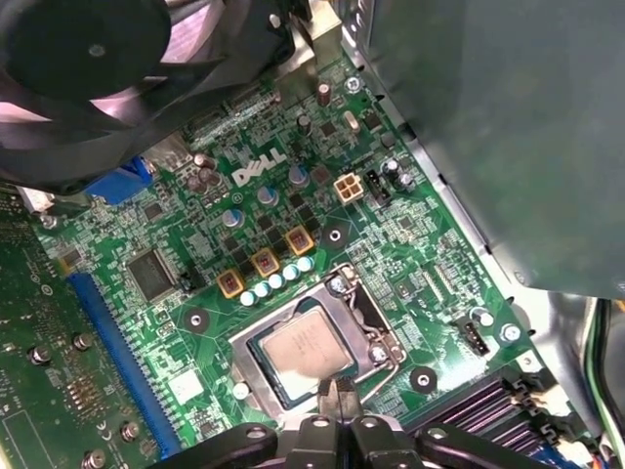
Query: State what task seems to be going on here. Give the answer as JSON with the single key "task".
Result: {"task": "using a gripper to work on the processor area of a computer motherboard"}
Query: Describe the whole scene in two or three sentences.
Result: The inside of a Dell desktop computer is seen from above, with a green motherboard and a processor held in a metal frame. A black fan is at the top left, a large plain grey surface fills the upper right, and some wires run along the right edge. The dark jaws of a gripper reach in from the bottom, close to the processor.
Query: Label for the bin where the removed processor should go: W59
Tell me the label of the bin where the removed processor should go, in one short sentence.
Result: The removed processor should go in the bin labelled W59.
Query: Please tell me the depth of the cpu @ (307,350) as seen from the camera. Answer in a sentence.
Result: Its depth is about 16.8 cm.
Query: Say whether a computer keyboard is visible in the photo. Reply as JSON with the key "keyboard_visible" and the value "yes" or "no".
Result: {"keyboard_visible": "no"}
